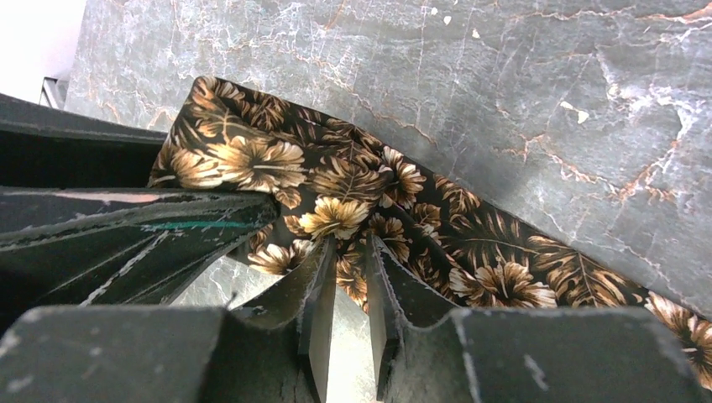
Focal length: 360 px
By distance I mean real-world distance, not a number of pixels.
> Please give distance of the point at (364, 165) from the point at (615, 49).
8.3 cm
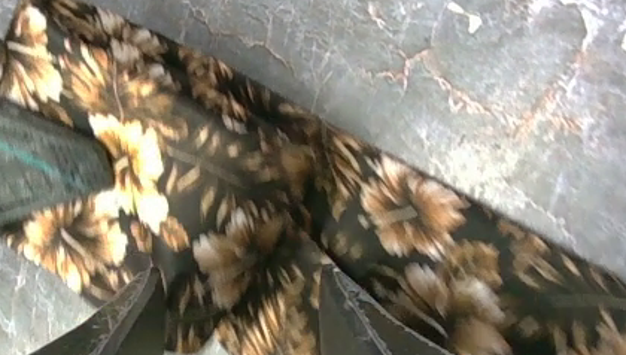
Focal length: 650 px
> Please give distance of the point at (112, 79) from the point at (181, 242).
4.1 cm
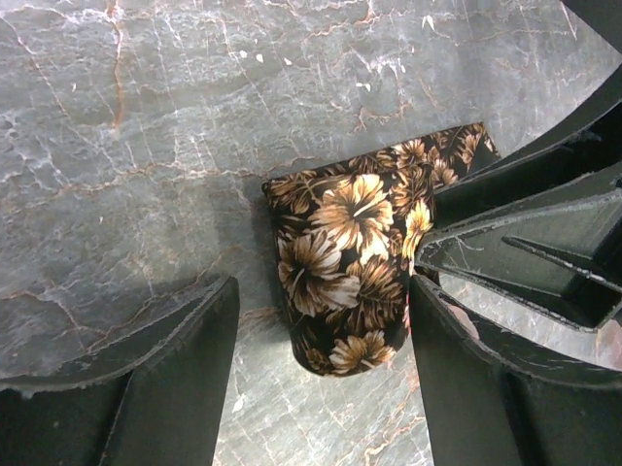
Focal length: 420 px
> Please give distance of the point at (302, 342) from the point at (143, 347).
6.1 cm
